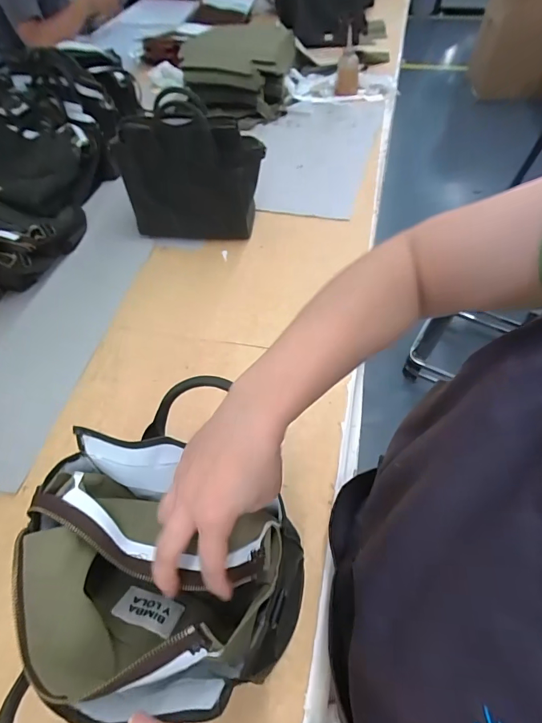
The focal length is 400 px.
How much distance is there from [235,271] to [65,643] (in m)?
0.63

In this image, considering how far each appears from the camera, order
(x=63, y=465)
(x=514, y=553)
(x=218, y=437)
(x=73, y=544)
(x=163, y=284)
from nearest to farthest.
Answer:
(x=514, y=553), (x=218, y=437), (x=73, y=544), (x=63, y=465), (x=163, y=284)

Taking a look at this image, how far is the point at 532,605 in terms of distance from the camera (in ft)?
0.53

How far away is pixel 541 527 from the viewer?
0.17 meters

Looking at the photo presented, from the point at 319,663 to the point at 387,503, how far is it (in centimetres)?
25.1

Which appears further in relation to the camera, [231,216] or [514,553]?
[231,216]

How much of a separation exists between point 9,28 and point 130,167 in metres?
1.26

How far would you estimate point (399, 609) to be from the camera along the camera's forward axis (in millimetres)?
239

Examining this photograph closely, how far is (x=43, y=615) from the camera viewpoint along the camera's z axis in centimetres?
29.4

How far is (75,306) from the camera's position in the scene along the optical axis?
0.76 meters

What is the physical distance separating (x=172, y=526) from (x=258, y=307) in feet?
1.59

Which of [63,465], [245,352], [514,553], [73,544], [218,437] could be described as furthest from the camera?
[245,352]

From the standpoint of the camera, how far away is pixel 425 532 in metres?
0.23

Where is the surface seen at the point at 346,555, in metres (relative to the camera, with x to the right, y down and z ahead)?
(0.077, 0.197, 0.407)

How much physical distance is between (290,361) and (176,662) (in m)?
0.22

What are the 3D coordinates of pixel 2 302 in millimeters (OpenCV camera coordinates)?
(-492, -107, 734)

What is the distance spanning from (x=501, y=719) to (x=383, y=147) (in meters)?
1.08

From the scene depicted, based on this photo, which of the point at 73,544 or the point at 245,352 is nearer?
the point at 73,544

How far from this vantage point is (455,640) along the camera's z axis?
0.626ft

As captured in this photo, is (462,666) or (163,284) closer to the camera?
(462,666)

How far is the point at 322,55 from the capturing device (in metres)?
1.30

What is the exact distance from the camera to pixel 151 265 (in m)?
0.78

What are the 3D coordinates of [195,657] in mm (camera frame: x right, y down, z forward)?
(-52, 201, 274)
